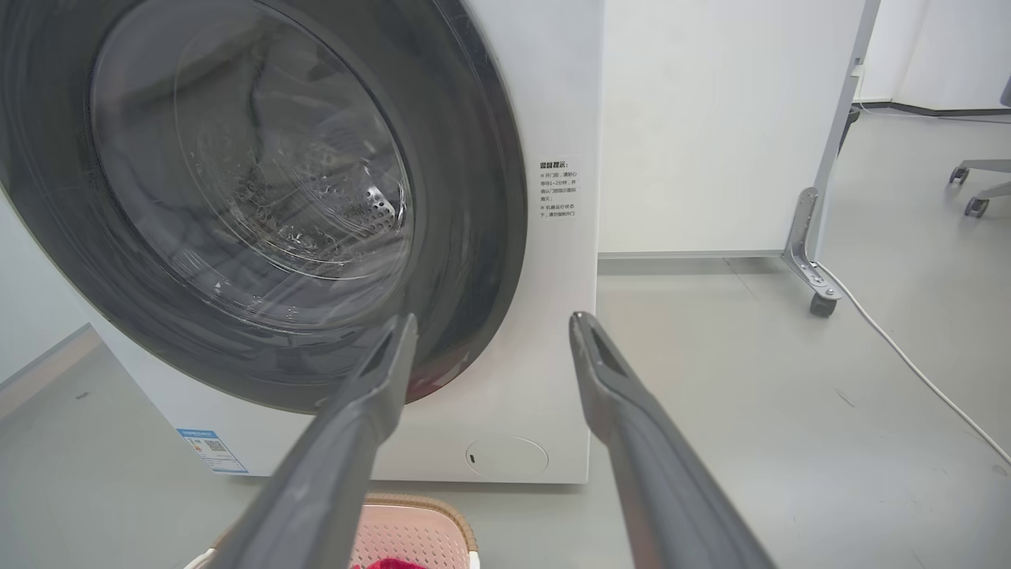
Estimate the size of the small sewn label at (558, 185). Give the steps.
True span ~ 4.8 cm
Opposite edges: (558, 159), (560, 218)
Span in pixels = sqrt((560 - 558)**2 + (218 - 159)**2) = 59 px
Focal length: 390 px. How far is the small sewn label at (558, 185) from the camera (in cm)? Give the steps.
Distance = focal length * true span / span in pixels = 390 * 4.8 / 59 = 31.7 cm
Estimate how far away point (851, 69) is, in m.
0.705
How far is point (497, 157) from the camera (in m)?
0.292
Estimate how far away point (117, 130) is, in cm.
32.8
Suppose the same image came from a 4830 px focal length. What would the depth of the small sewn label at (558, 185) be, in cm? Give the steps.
Distance = focal length * true span / span in pixels = 4830 * 4.8 / 59 = 392.9 cm
